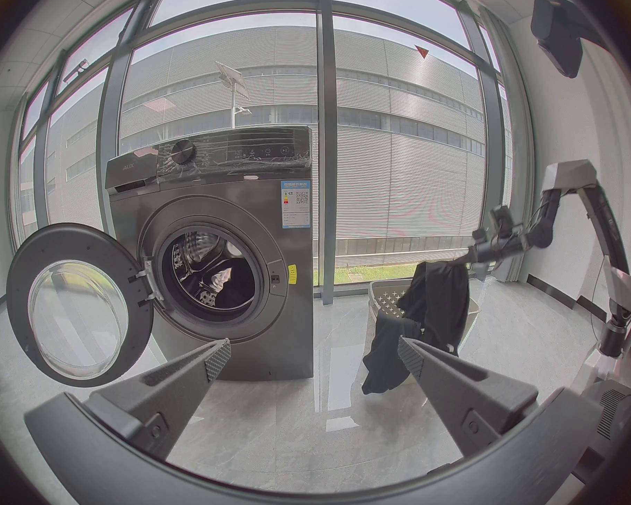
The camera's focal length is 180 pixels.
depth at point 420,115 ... 885 mm
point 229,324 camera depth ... 494 mm
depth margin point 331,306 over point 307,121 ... 220 mm
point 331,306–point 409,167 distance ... 990 mm
